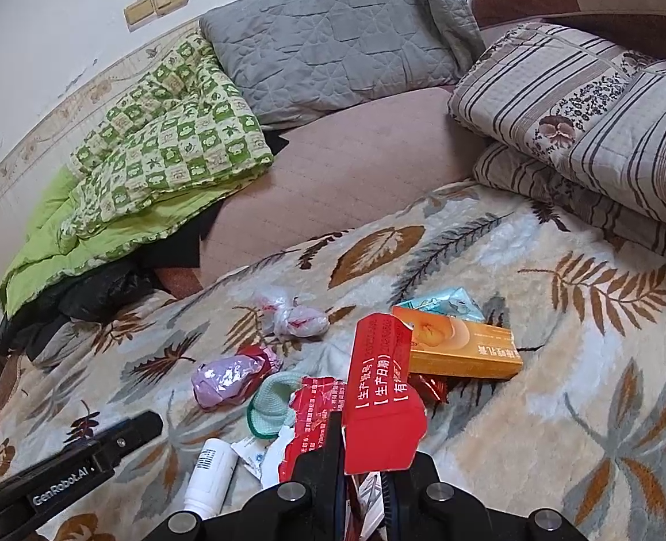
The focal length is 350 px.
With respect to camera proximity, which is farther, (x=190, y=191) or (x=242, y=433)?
(x=190, y=191)

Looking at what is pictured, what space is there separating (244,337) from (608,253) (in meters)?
0.439

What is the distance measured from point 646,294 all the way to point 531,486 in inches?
9.09

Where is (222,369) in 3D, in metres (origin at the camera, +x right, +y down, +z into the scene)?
(-0.102, 0.087, 0.302)

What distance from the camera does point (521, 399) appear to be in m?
0.209

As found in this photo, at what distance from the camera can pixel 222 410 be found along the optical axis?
0.310m

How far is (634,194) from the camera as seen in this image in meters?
0.268

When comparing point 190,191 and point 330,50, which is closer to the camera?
point 190,191

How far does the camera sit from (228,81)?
605mm

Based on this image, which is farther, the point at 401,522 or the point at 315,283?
the point at 315,283

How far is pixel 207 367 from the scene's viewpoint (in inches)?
12.03

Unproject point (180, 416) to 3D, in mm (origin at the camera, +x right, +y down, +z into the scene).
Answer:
(-159, 142, 314)

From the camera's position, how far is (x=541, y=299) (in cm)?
29.3

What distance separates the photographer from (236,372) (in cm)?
30.2

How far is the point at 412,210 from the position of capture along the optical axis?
592 millimetres

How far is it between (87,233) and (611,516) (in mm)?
817

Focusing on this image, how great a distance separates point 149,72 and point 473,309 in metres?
0.865
